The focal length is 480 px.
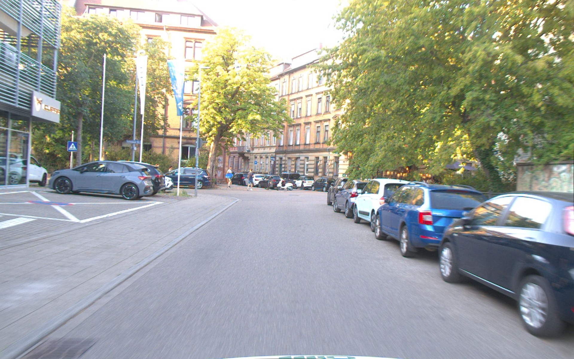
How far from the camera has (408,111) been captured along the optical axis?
57.6 feet

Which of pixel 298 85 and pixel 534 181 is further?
pixel 298 85

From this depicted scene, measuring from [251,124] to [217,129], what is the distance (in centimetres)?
318

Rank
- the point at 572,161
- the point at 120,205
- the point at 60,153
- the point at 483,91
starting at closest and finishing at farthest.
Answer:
the point at 572,161
the point at 483,91
the point at 120,205
the point at 60,153

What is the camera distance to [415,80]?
674 inches

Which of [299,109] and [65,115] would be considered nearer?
[65,115]

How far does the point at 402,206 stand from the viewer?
10.7 metres

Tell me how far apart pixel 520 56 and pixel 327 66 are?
20.7ft

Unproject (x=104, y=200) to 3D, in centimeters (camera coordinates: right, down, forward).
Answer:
(-788, 94, 2028)

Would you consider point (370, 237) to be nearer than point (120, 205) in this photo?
Yes

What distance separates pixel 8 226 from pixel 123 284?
563cm

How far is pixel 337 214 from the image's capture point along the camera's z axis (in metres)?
19.7

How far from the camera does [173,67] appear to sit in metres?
27.1

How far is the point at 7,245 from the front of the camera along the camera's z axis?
879cm

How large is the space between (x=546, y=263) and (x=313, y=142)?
5674cm

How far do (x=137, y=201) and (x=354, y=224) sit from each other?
33.1ft

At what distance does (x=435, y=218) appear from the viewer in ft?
29.6

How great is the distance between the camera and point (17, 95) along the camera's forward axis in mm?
19231

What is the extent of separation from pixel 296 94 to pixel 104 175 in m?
47.5

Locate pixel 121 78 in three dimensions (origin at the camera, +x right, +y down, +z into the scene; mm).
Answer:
(-9967, -5478, 28214)

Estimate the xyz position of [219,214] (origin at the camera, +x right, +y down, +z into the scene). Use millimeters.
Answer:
(-2659, 1349, 17866)

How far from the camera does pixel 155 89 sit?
42825mm

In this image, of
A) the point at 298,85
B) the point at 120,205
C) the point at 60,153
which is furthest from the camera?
the point at 298,85
